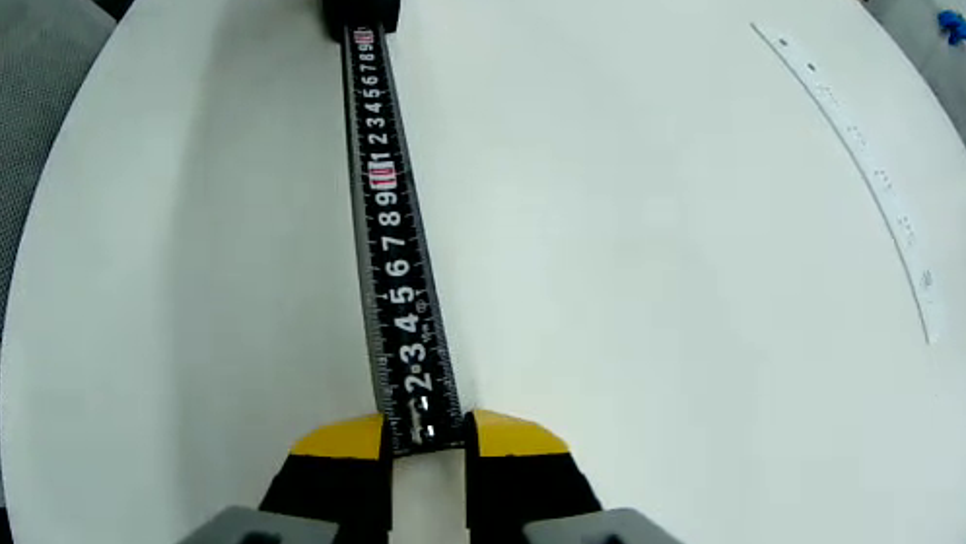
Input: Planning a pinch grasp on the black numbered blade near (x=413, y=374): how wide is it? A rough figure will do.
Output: 22 millimetres.
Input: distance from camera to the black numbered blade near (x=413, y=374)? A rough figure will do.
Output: 117 millimetres.
